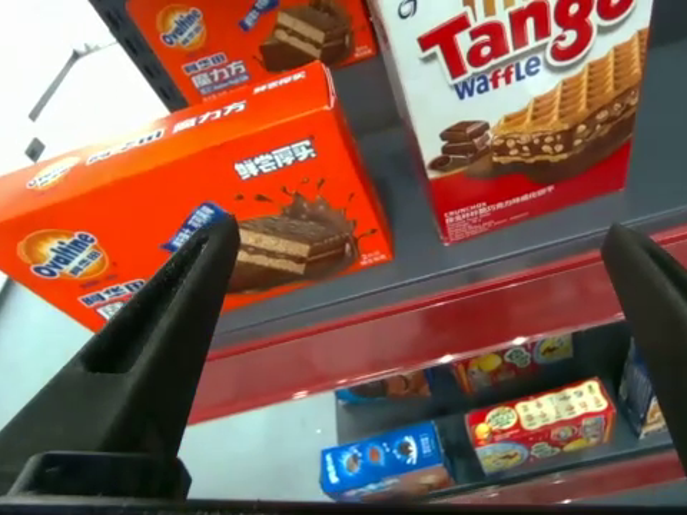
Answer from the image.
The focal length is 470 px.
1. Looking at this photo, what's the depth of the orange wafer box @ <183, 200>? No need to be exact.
209 millimetres.
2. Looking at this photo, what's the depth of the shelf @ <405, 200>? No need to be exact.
274 millimetres.
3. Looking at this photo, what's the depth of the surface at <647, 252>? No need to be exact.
104 millimetres.
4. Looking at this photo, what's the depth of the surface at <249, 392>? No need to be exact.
261 millimetres.
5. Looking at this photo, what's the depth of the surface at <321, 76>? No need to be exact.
198 millimetres.
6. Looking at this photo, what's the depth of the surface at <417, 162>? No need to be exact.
224 millimetres.
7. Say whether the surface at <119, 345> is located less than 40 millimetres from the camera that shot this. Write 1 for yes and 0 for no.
0
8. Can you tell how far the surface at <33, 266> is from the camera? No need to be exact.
231 millimetres.
